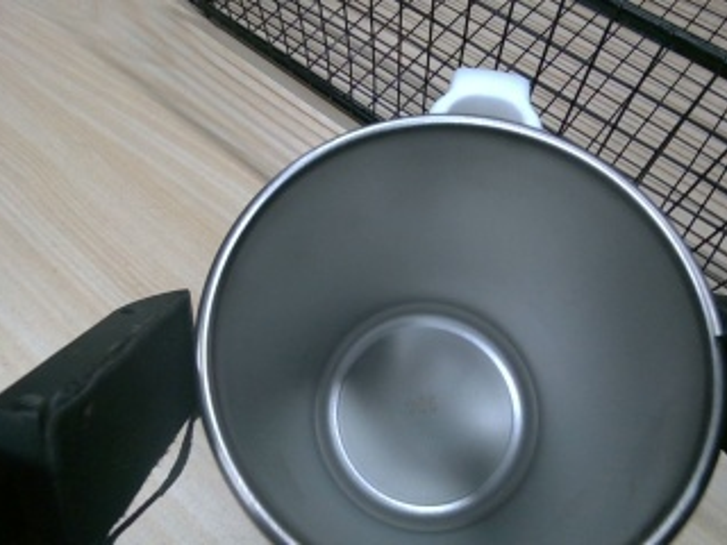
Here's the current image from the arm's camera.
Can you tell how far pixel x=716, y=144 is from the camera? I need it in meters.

It's 0.21 meters away.

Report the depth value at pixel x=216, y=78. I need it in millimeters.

The depth is 246 millimeters.

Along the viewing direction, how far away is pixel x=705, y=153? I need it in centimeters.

21 centimeters.

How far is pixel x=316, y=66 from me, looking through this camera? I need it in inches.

Somewhere near 10 inches.

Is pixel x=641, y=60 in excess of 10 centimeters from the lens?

yes

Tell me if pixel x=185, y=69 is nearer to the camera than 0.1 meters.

no

